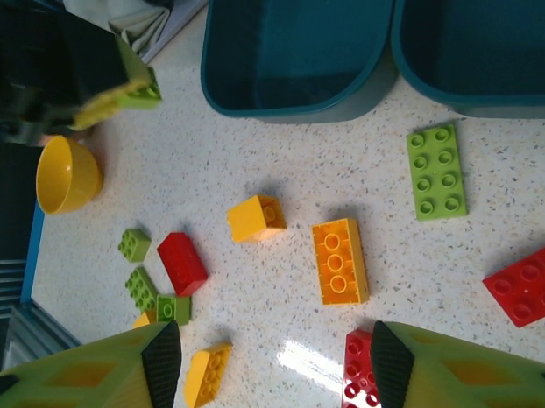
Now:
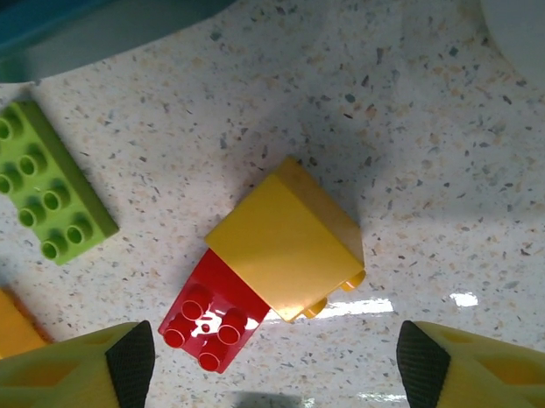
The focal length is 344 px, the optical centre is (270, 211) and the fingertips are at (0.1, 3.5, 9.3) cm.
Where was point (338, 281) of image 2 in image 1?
out of view
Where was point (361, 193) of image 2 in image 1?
out of view
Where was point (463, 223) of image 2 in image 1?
out of view
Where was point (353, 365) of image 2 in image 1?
out of view
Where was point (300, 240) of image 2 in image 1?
out of view
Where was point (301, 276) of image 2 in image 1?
out of view
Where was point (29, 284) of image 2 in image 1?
[373, 226]
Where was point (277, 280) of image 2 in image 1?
out of view
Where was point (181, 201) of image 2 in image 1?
[530, 212]
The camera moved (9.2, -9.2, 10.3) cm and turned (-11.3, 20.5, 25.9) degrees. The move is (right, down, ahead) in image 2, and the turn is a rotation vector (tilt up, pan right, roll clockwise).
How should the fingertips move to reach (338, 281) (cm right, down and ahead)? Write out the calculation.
Match in image 1: out of view, so can't triangulate
Estimated depth: about 10.0 cm
Right of the camera = (x - centre x) * depth / focal length = (338 - 270) * 10.0 / 344 = 2.0 cm
Down from the camera = (y - centre y) * depth / focal length = (281 - 211) * 10.0 / 344 = 2.0 cm
Offset = (right, down, depth) - fingertips = (2.0, 2.0, 10.0) - (0.1, 3.5, 9.3) = (1.9, -1.5, 0.7) cm
Would closing now pinch that exact spot? maybe
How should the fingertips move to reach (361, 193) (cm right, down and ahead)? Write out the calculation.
Match in image 1: out of view, so can't triangulate
Estimated depth: about 12.3 cm
Right of the camera = (x - centre x) * depth / focal length = (361 - 270) * 12.3 / 344 = 3.3 cm
Down from the camera = (y - centre y) * depth / focal length = (193 - 211) * 12.3 / 344 = -0.6 cm
Offset = (right, down, depth) - fingertips = (3.3, -0.6, 12.3) - (0.1, 3.5, 9.3) = (3.2, -4.1, 3.0) cm
Would closing now pinch that exact spot? no
